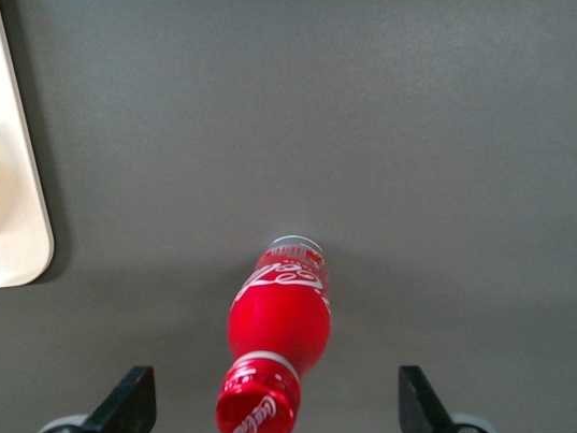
Operator: Can you measure point <65, 340> to the bottle @ <277, 317>? In mm, please. No need to be exact.
Robot: 239 mm
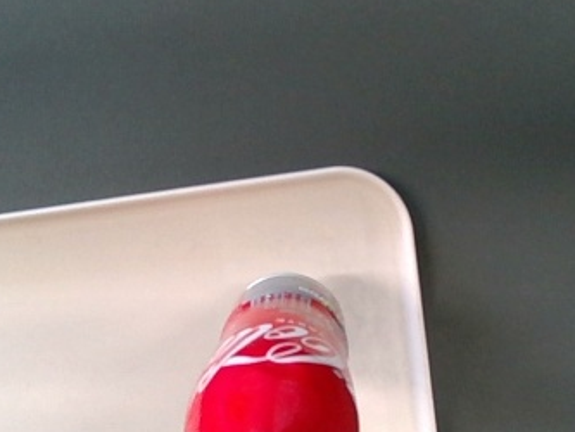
Operator: Can you measure point <339, 109> to the coke bottle @ <266, 420>? In mm, please. No need to be exact.
Robot: 211 mm
